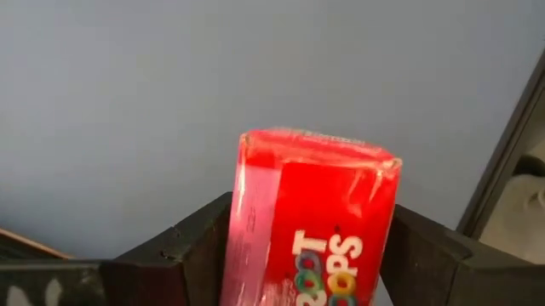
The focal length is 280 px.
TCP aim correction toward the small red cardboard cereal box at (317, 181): Right 0.0 cm, then up 2.6 cm
